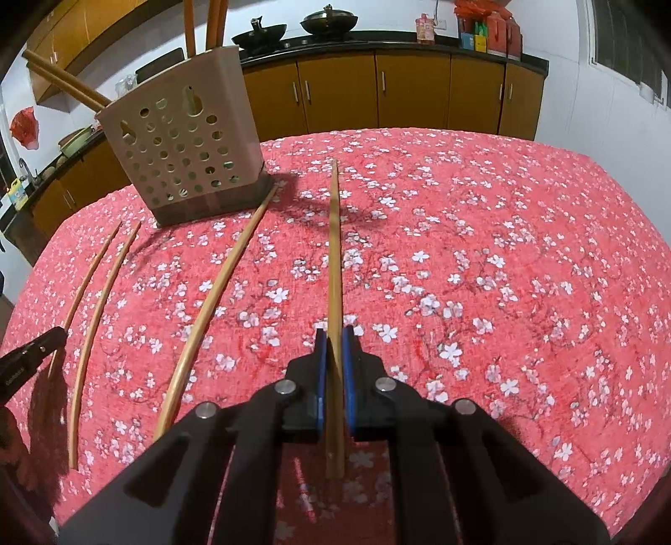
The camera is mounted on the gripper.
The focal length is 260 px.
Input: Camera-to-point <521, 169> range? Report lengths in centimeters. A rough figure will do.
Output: Estimated at 24cm.
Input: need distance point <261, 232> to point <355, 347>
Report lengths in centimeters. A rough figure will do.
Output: They're about 13cm apart.
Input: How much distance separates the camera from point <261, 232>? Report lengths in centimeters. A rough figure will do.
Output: Its depth is about 19cm.
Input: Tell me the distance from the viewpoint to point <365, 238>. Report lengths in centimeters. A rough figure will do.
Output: 18cm from the camera.
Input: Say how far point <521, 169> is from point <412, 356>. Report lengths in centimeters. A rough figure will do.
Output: 28cm or so.
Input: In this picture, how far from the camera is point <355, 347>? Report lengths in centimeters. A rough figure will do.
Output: Its depth is about 10cm.
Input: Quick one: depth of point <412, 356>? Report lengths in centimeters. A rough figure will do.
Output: I'd say 12cm.
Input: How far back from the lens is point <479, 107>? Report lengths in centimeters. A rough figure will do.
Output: 110cm from the camera.
